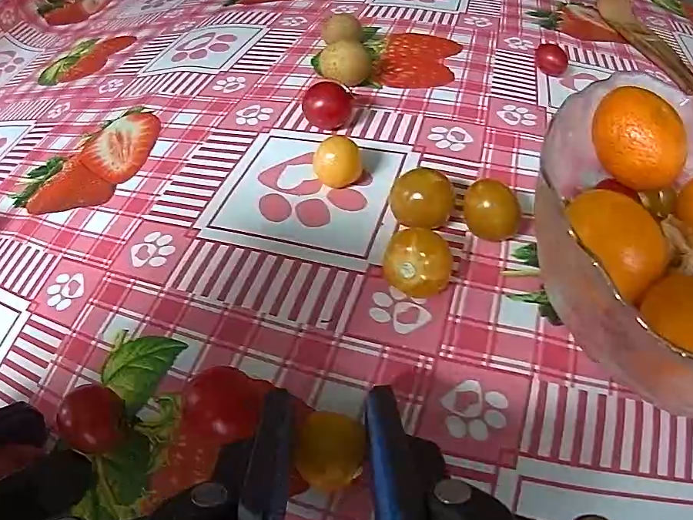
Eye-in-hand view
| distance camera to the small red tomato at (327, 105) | 19.9 cm |
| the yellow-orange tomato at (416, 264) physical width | 2.1 cm |
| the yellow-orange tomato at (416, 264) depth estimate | 13.9 cm |
